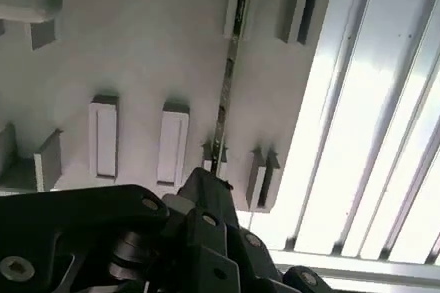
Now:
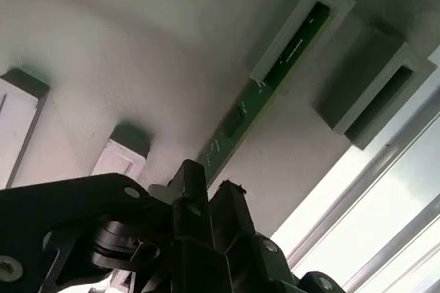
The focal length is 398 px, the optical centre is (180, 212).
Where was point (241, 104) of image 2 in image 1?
[229, 56]
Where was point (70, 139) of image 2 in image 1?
[141, 123]
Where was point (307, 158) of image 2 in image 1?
[291, 70]
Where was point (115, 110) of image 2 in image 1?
[160, 93]
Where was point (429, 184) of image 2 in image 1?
[390, 49]
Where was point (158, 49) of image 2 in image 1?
[170, 46]
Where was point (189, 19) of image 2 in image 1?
[180, 20]
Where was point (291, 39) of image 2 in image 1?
[238, 3]
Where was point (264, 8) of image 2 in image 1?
out of view
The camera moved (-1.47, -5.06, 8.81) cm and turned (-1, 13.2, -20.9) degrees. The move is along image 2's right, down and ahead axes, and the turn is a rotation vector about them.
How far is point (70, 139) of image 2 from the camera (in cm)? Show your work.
Match in image 1: (141, 123)
Lens distortion: small
With the camera's turn undone = (141, 123) rotated by (1, -13.2, 20.9) degrees = (84, 87)
Shift in y = 87 - 139 = -52 px
Pixels from centre = 87 - 212 = -125 px
Depth = (focal length · move down - pixels from centre · move ahead) / shift = (398 · (-5.06) - (-125) · 8.81) / (-52) = (-2013.88 - (-1101.25)) / (-52) = -912.63 / (-52) = 17.6 cm
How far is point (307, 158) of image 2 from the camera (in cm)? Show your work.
Match in image 1: (291, 70)
Lens distortion: small
With the camera's turn undone = (291, 70) rotated by (1, -13.2, 20.9) degrees = (241, 100)
Shift in x = 241 - 307 = -66 px
Pixels from centre = 241 - 180 = 61 px
Depth = (focal length · move right - pixels from centre · move ahead) / shift = (398 · (-1.47) - 61 · 8.81) / (-66) = (-585.06 - 537.41) / (-66) = -1122.47 / (-66) = 17.0 cm
